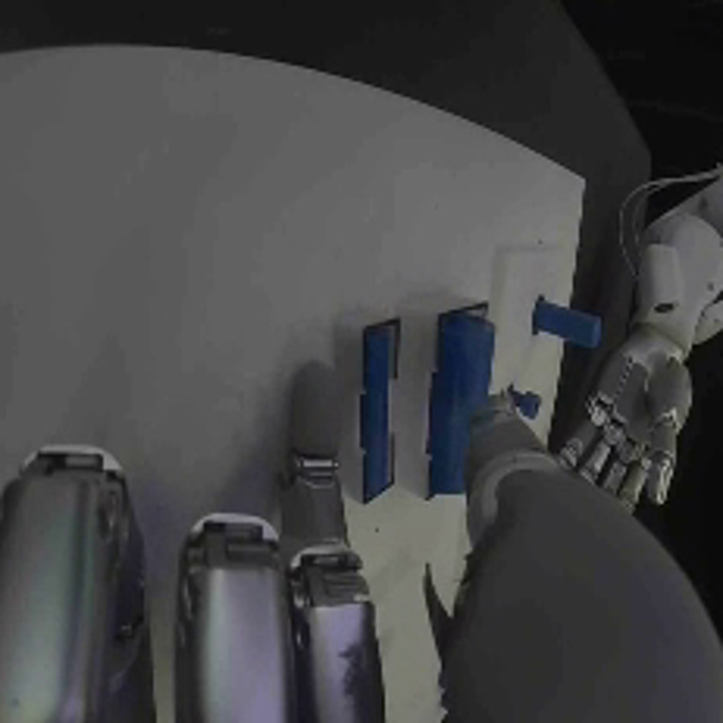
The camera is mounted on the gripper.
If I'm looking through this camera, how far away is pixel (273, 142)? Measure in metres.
Around 0.123 m
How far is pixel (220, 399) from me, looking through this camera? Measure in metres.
Around 0.121 m
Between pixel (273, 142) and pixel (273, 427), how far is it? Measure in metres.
Around 0.071 m
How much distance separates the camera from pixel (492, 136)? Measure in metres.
Around 0.213 m
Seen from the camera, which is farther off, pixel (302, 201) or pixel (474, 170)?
Pixel (474, 170)
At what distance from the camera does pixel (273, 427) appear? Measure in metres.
Around 0.137 m
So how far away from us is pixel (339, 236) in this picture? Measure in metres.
Around 0.147 m
